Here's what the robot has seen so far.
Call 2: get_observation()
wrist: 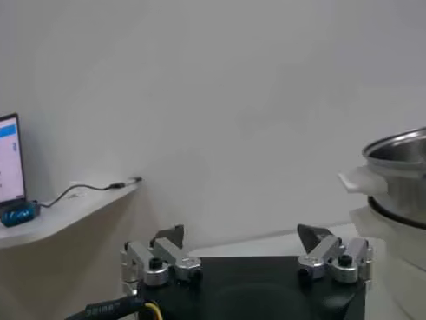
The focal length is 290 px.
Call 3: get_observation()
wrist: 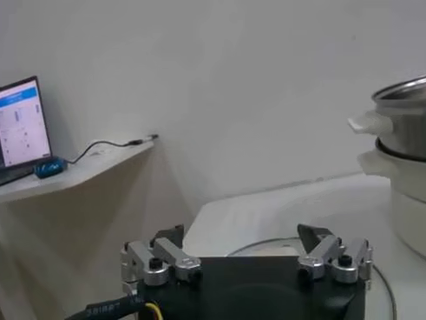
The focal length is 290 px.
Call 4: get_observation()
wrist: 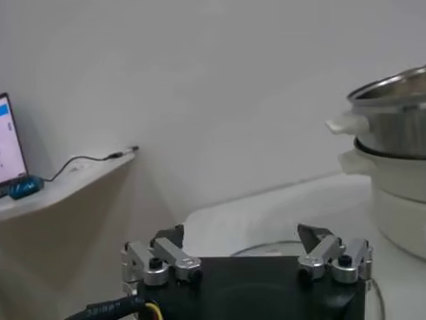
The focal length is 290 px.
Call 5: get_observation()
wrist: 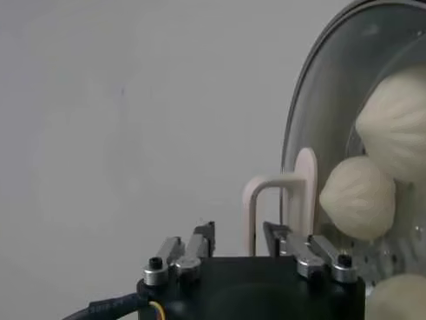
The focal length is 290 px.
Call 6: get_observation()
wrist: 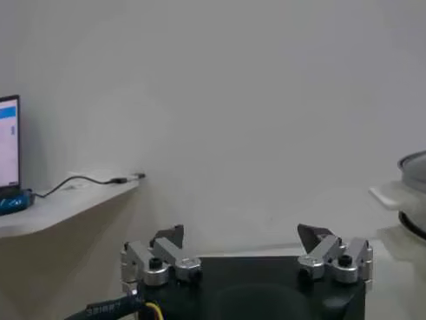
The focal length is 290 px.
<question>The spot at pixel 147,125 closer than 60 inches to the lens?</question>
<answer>yes</answer>
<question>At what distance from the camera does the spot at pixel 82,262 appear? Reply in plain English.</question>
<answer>The camera is separated from the spot at pixel 82,262 by 31.0 inches.</answer>
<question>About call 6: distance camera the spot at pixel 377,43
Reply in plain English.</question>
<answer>The spot at pixel 377,43 lies at roughly 23.5 inches from the camera.</answer>
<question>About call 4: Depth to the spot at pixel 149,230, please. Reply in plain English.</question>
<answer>The range from the camera to the spot at pixel 149,230 is 33.5 inches.</answer>
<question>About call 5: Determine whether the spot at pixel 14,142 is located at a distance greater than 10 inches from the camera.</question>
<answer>yes</answer>
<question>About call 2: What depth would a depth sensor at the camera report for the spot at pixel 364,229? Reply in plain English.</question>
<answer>Measured from the camera, the spot at pixel 364,229 is 14.5 inches away.</answer>
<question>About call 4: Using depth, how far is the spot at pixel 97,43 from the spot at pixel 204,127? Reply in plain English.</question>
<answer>The direct distance between the spot at pixel 97,43 and the spot at pixel 204,127 works out to 13.8 inches.</answer>
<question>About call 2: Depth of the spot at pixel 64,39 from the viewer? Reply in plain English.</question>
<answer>The spot at pixel 64,39 lies at roughly 30.3 inches from the camera.</answer>
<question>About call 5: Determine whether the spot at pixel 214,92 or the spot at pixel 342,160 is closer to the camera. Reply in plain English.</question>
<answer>Of the spot at pixel 214,92 and the spot at pixel 342,160, the camera is closer to the spot at pixel 342,160.</answer>
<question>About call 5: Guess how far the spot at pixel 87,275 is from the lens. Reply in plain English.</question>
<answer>From where the picture was taken, the spot at pixel 87,275 is about 21.4 inches away.</answer>
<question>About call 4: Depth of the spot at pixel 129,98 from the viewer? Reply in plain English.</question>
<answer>Along the camera's viewing axis, the spot at pixel 129,98 is 30.3 inches out.</answer>
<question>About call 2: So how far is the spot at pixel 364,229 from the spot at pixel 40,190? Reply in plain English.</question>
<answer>Taking depth into account, the spot at pixel 364,229 and the spot at pixel 40,190 are 33.3 inches apart.</answer>
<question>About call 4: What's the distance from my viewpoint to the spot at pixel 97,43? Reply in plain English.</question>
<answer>The spot at pixel 97,43 appears at a camera distance of 29.6 inches.</answer>
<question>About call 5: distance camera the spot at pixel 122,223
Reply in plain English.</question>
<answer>The estimated depth of the spot at pixel 122,223 from the camera is 21.0 inches.</answer>
